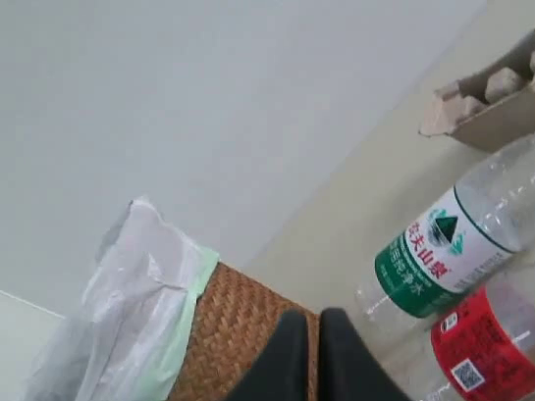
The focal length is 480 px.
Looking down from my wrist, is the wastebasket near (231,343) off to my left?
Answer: yes
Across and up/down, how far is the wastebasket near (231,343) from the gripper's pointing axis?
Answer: left by 0.063 m, then down by 0.166 m
